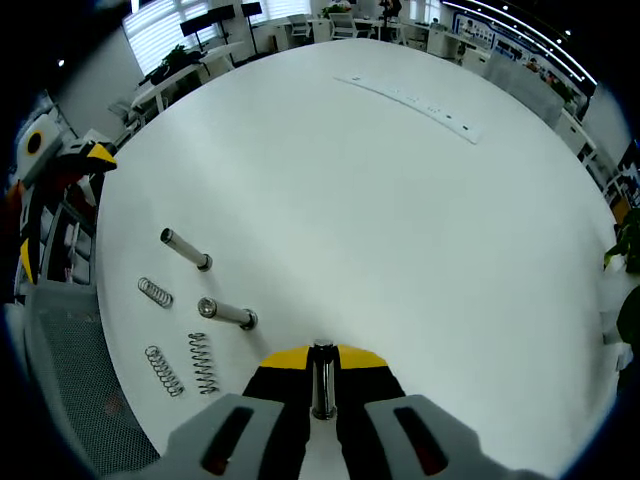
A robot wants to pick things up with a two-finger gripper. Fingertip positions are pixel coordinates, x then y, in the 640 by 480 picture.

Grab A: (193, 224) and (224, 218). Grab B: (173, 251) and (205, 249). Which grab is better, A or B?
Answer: B

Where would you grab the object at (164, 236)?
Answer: [[174, 252], [203, 248]]

